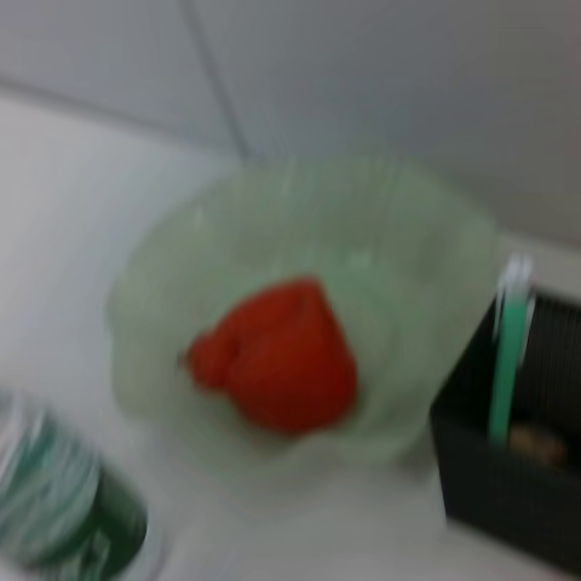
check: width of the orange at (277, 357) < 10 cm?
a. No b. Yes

b

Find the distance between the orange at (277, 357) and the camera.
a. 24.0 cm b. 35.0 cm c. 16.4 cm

b

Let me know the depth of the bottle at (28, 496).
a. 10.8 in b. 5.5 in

a

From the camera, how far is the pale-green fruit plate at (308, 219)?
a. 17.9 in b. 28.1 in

a

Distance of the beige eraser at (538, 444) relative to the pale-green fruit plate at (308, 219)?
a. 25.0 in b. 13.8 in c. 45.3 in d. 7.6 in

d

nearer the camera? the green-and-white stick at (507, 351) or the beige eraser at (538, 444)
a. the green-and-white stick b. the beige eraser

a

